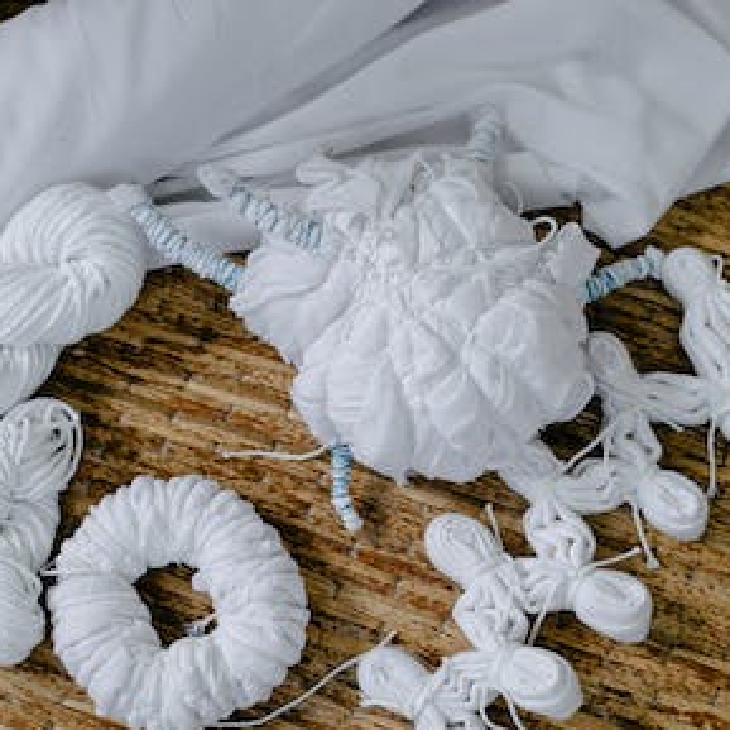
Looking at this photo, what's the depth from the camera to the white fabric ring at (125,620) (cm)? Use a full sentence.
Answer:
The depth of the white fabric ring at (125,620) is 94.4 cm.
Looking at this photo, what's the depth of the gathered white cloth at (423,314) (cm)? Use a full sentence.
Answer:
The depth of the gathered white cloth at (423,314) is 92.8 cm.
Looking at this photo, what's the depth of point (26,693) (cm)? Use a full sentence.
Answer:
The depth of point (26,693) is 96.3 cm.
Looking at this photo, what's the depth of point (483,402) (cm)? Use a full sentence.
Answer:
The depth of point (483,402) is 92.8 cm.
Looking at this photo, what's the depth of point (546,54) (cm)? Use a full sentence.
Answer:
The depth of point (546,54) is 102.6 cm.
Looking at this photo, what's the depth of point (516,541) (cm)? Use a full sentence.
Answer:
The depth of point (516,541) is 98.7 cm.
